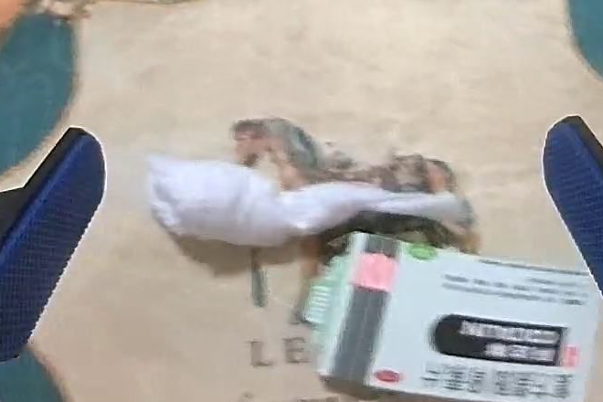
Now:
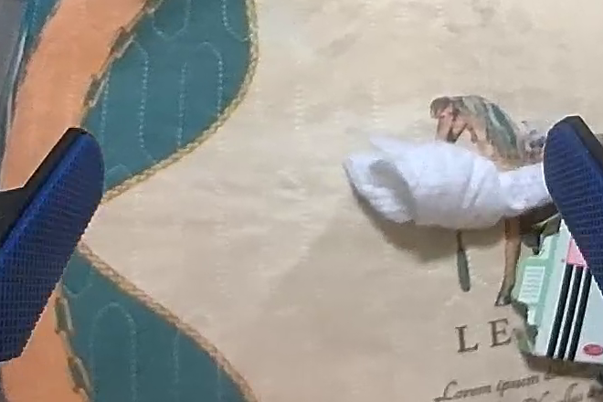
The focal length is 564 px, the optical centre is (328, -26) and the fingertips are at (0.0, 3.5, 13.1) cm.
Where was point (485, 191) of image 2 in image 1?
[259, 209]
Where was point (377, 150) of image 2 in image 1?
[152, 168]
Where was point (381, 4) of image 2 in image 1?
[193, 33]
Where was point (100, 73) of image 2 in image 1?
out of view
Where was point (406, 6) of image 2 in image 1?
[216, 35]
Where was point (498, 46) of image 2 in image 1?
[306, 69]
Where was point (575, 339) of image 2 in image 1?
[363, 363]
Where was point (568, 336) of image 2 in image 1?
[355, 360]
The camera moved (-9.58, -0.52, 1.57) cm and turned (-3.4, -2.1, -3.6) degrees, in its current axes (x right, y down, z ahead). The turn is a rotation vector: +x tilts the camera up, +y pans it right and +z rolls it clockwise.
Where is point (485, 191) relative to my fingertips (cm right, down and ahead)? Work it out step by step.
Match in image 1: (259, 209)
Lens distortion: too large to triangulate
Depth by eye ≈ 22.5 cm
Right of the camera ≈ 6.8 cm
Down from the camera ≈ 9.4 cm
Offset = (right, down, depth) - fingertips = (6.8, 9.4, 22.5) - (0.0, 3.5, 13.1) = (6.8, 5.9, 9.4) cm
Is that point where the fingertips would close? no
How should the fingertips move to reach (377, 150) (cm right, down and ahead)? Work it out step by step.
Match in image 1: (152, 168)
Lens distortion: too large to triangulate
Depth by eye ≈ 23.0 cm
Right of the camera ≈ 2.1 cm
Down from the camera ≈ 7.4 cm
Offset = (right, down, depth) - fingertips = (2.1, 7.4, 23.0) - (0.0, 3.5, 13.1) = (2.1, 3.9, 9.9) cm
Is that point where the fingertips would close? no
